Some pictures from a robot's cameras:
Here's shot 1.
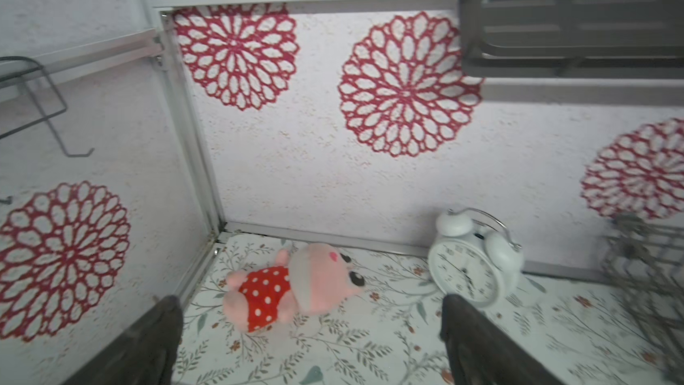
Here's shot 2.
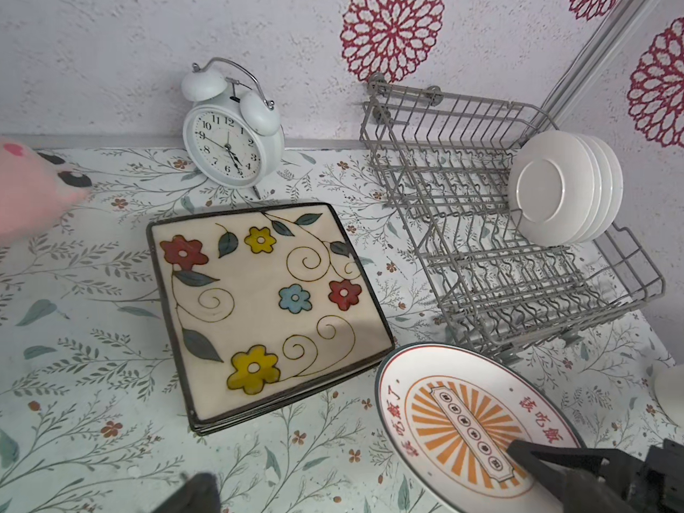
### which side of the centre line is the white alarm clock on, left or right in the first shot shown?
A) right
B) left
A

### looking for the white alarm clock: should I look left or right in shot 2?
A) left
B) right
A

